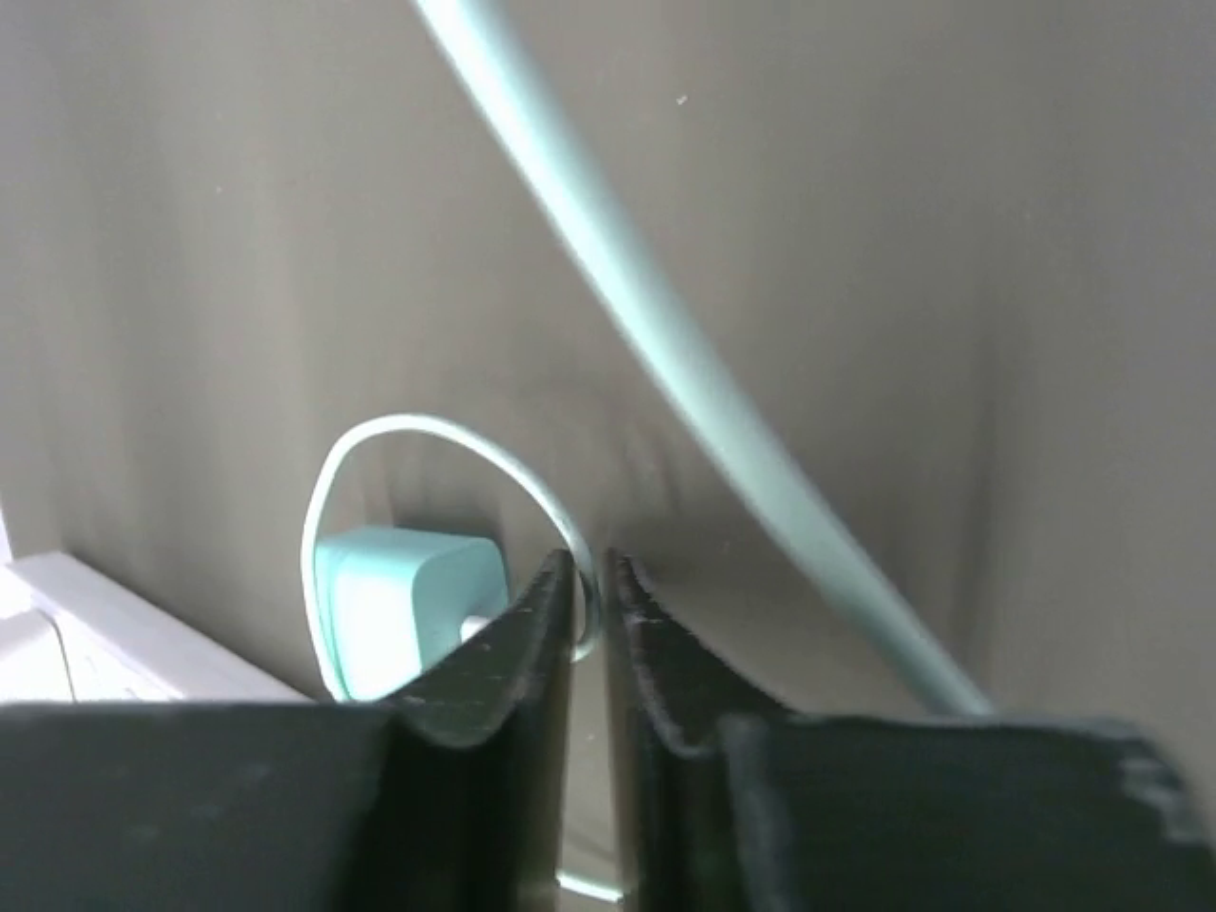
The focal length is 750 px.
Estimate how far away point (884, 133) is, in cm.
10.8
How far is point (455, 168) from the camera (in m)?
0.161
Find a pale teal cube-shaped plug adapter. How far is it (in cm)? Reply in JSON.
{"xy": [399, 589], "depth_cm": 15.5}
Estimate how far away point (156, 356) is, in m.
0.269
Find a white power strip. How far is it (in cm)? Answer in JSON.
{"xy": [128, 650], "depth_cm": 27.3}
